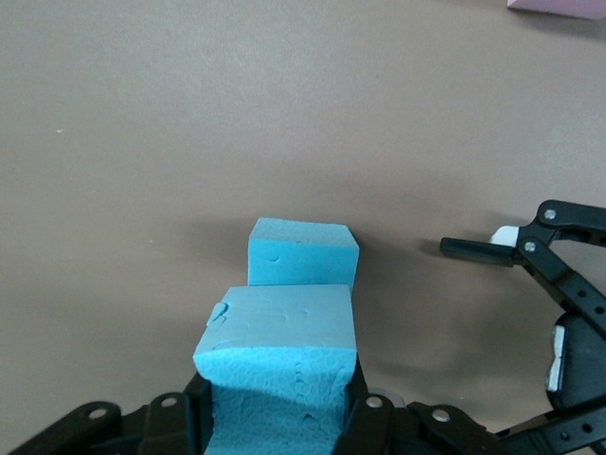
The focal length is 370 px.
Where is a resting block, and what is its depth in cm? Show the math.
Pixel: (289, 251)
Edge pixels: (248, 251), (358, 256)
Size in the image = sqrt((358 - 248)^2 + (256 - 251)^2) = 110 px
Actual size: about 5.6 cm
Distance from the camera = focal length * actual size / size in the image = 370 * 5.6 / 110 = 18.8 cm
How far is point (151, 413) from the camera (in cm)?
10.9
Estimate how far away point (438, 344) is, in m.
0.27
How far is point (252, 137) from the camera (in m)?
0.23
